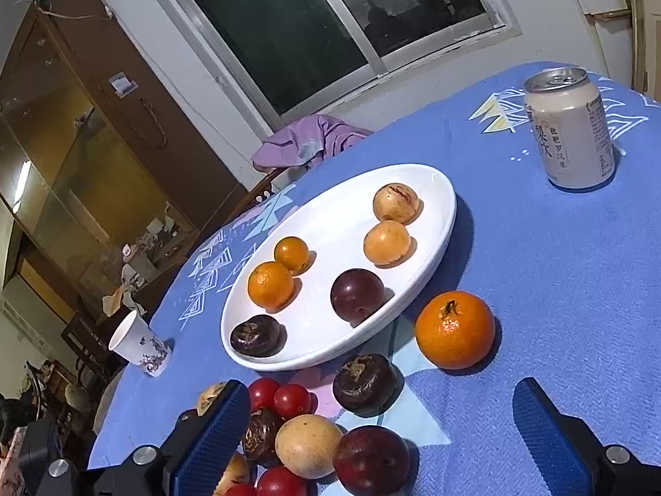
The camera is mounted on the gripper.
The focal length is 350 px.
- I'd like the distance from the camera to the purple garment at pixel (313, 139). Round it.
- Approximately 107 cm.
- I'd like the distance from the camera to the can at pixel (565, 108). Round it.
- Approximately 20 cm.
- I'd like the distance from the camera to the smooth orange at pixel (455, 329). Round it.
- Approximately 18 cm.
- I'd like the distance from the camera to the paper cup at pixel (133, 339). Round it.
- Approximately 38 cm.
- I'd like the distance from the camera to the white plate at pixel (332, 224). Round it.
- Approximately 40 cm.
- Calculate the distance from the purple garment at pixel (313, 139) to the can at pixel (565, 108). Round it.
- Approximately 101 cm.
